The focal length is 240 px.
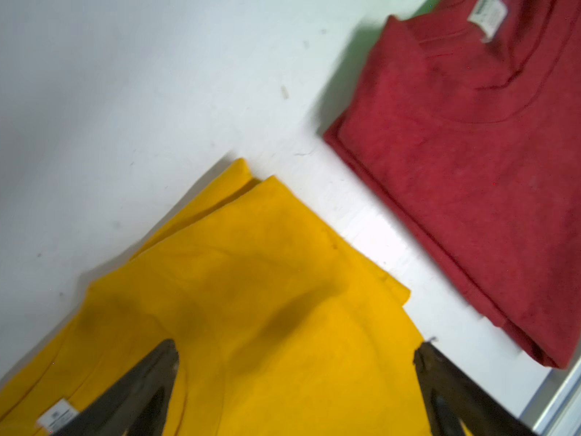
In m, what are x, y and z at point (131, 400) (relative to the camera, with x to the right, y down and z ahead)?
(-0.044, 0.047, 0.070)

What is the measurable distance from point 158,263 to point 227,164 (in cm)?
6.1

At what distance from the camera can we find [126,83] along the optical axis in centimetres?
13.2

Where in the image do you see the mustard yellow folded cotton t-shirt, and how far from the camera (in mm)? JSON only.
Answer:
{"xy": [256, 295], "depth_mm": 137}

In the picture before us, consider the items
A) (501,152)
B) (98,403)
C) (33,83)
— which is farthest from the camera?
(501,152)

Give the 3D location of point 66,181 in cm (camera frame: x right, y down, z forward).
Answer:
(-11.5, -1.8, 13.0)

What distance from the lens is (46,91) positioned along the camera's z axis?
0.416 feet

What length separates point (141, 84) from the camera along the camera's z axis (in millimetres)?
133

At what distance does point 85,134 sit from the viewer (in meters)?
0.130

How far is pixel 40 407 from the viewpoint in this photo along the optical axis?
12.8cm

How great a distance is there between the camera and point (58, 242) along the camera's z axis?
132 mm

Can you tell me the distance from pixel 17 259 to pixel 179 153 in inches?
3.71

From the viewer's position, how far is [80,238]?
5.25 inches

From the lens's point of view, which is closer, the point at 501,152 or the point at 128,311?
the point at 128,311

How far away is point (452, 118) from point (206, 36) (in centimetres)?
15.1

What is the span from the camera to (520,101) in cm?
15.2

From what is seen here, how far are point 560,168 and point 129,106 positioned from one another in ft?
0.901

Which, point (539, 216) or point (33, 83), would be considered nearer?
point (33, 83)
